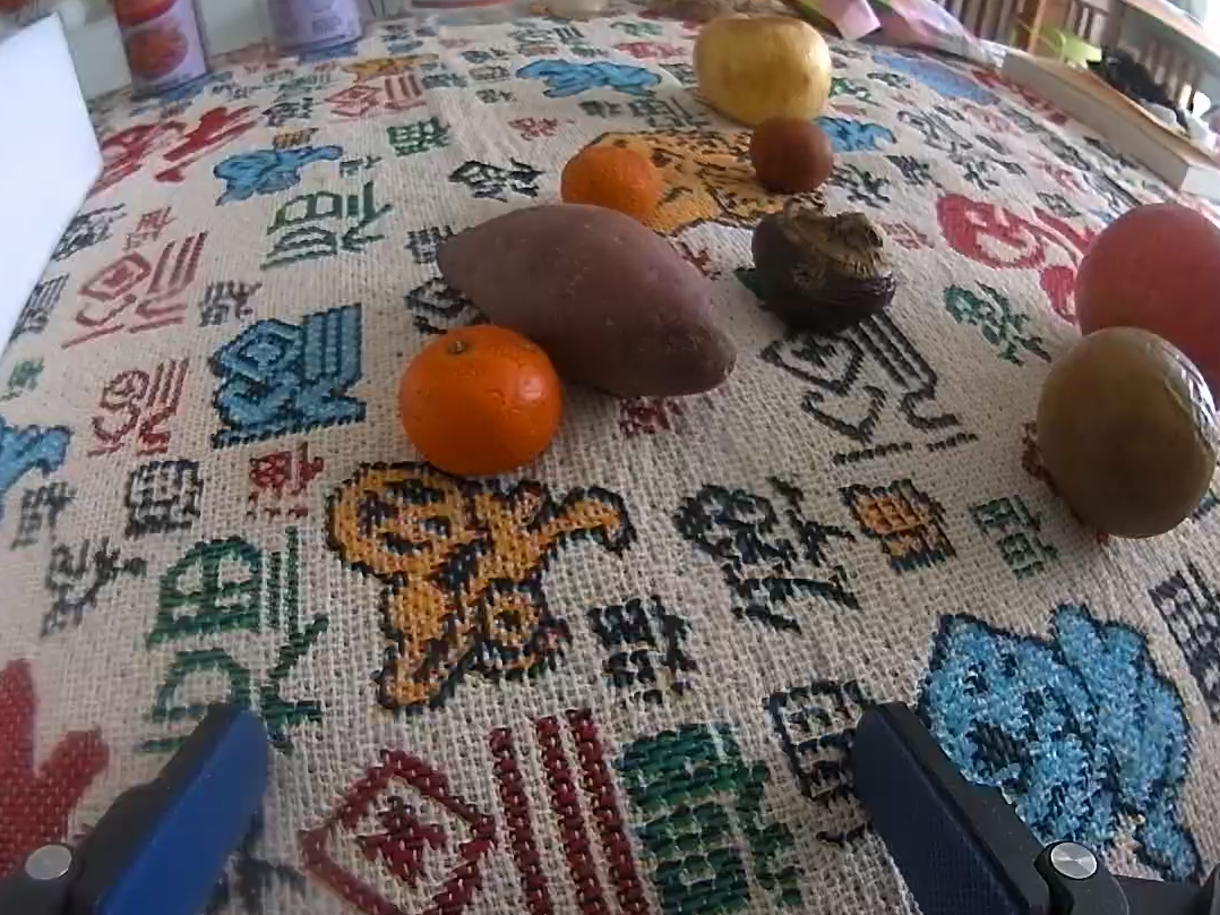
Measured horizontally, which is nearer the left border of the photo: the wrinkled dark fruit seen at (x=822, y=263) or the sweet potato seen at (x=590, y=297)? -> the sweet potato
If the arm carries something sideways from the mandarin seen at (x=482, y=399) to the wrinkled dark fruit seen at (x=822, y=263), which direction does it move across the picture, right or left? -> right
